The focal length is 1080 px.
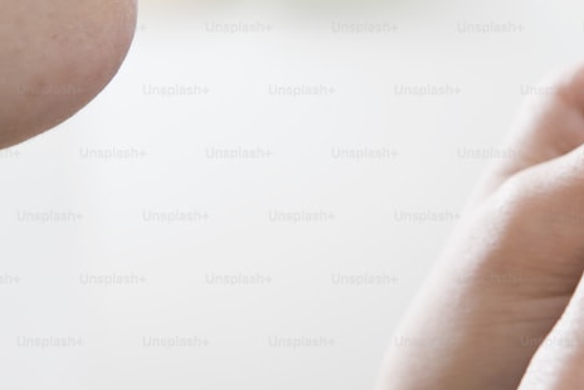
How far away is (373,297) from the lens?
223 centimetres

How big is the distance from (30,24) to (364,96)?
1.86 metres

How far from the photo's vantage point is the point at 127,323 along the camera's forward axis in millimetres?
2281

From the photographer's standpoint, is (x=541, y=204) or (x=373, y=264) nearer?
(x=541, y=204)

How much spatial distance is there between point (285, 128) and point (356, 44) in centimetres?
25

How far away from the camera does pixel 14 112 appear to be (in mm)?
560

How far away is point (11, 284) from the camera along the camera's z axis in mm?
2229

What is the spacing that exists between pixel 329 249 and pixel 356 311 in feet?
0.48

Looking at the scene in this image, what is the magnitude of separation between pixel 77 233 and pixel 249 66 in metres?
0.52

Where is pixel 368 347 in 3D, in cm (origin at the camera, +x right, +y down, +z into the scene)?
(15, 30, 219)

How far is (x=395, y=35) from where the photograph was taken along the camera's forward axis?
2372 millimetres

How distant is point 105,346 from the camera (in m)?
2.30

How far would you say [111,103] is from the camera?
2401 mm

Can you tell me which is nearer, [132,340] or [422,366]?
[422,366]

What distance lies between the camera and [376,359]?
218 cm

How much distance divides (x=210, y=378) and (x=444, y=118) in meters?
0.72

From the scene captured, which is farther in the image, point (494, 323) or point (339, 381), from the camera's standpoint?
point (339, 381)

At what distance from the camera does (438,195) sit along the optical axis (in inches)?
87.5

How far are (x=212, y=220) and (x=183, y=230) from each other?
66 millimetres

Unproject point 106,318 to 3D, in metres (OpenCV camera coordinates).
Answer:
(-0.38, 0.25, 2.29)

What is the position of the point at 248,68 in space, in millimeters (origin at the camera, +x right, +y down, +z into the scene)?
(-96, -282, 2408)
